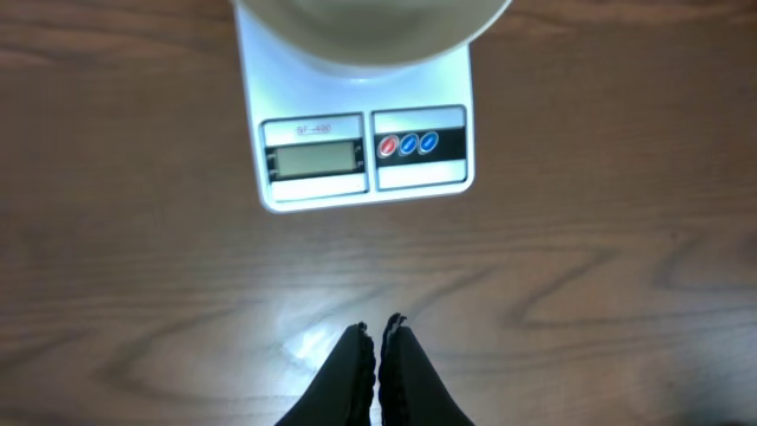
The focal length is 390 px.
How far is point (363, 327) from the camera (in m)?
0.296
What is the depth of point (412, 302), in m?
0.300
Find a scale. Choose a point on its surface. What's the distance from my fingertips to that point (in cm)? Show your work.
Where the fingertips would meet: at (378, 349), depth ≈ 9.5 cm
Scale: at (361, 135), depth ≈ 26.3 cm
Ahead = object depth − fingertip depth = 26.3 − 9.5 = 16.8 cm
Right of the fingertips ≈ -1.3 cm
Down from the fingertips ≈ -8.7 cm
Total distance = √(ahead² + right² + down²) = √(16.8² + (-1.3)² + (-8.7)²) = 19.0 cm
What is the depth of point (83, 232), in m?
0.259
